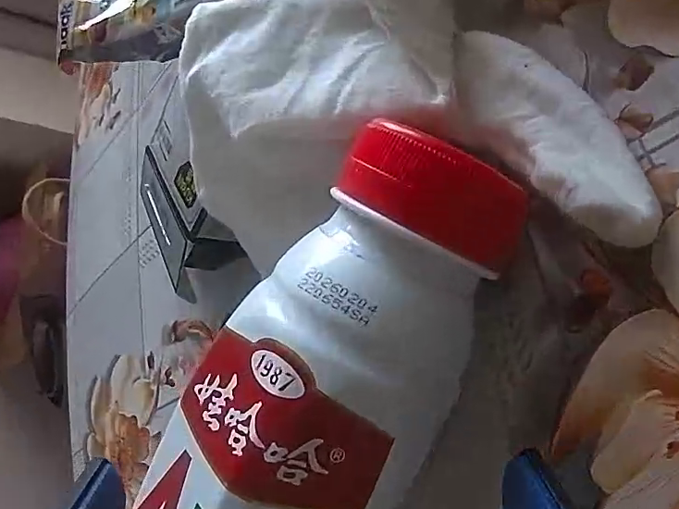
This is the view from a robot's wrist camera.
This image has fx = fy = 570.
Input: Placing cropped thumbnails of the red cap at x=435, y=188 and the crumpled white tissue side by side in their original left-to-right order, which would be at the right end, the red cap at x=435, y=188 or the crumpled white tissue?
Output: The red cap
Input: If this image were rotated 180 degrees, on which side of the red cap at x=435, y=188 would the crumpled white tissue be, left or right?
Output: Right
